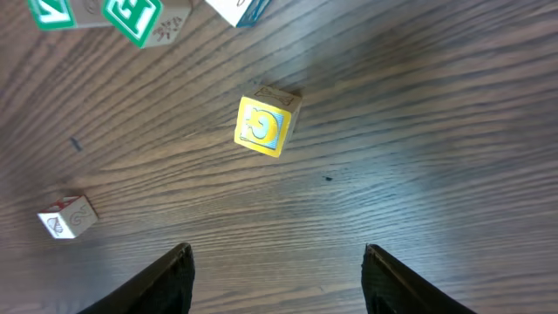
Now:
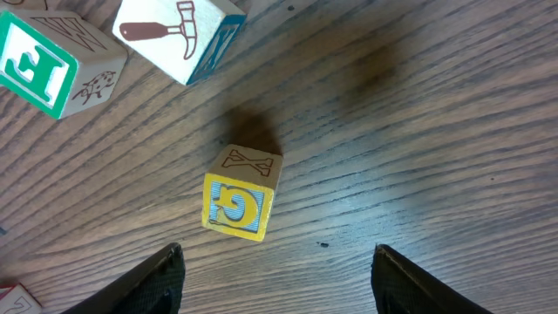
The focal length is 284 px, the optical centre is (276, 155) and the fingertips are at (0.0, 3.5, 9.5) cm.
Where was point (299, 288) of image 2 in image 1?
[304, 217]
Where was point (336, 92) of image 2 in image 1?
[347, 46]
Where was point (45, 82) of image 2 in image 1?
[137, 19]
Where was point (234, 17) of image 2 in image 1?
out of view
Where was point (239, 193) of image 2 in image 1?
[265, 115]
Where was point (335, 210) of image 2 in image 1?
[339, 148]
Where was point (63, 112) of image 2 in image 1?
[145, 43]
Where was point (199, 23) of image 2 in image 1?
out of view
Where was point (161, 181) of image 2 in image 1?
[204, 113]
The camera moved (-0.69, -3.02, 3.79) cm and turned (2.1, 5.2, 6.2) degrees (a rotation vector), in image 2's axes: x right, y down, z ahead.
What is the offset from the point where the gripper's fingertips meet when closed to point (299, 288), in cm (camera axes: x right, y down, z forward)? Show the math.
Same point in image 1: (304, 217)
Lens distortion: small
Corrected for the turn = (304, 217) rotated by (-2.1, -5.2, -6.2) degrees = (285, 226)
Disparity in y = 226 - 288 = -62 px
Pixels from centre = 226 - 155 = 71 px
Depth = (focal length × move down - pixels from centre × move ahead) / disparity = (284 × (-3.02) - 71 × 3.79) / (-62) = (-857.68 - 269.09) / (-62) = -1126.77 / (-62) = 18.2 cm
Right of the camera = (x - centre x) × depth / focal length = (299 - 276) × 18.2 / 284 = 1.5 cm
Down from the camera = (y - centre y) × depth / focal length = (288 - 155) × 18.2 / 284 = 8.5 cm
Offset = (right, down, depth) - fingertips = (1.5, 8.5, 18.2) - (0.0, 3.5, 9.5) = (1.5, 5.0, 8.7) cm
Between the fingers? no
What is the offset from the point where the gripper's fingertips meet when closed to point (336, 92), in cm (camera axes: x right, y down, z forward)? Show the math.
Same point in image 1: (347, 46)
Lens distortion: small
Corrected for the turn = (347, 46) rotated by (-2.1, -5.2, -6.2) degrees = (308, 54)
Disparity in y = 54 - 92 = -38 px
Pixels from centre = 54 - 155 = -101 px
Depth = (focal length × move down - pixels from centre × move ahead) / disparity = (284 × (-3.02) - (-101) × 3.79) / (-38) = (-857.68 - (-382.79)) / (-38) = -474.89 / (-38) = 12.5 cm
Right of the camera = (x - centre x) × depth / focal length = (336 - 276) × 12.5 / 284 = 2.6 cm
Down from the camera = (y - centre y) × depth / focal length = (92 - 155) × 12.5 / 284 = -2.8 cm
Offset = (right, down, depth) - fingertips = (2.6, -2.8, 12.5) - (0.0, 3.5, 9.5) = (2.6, -6.3, 3.0) cm
Between the fingers? no
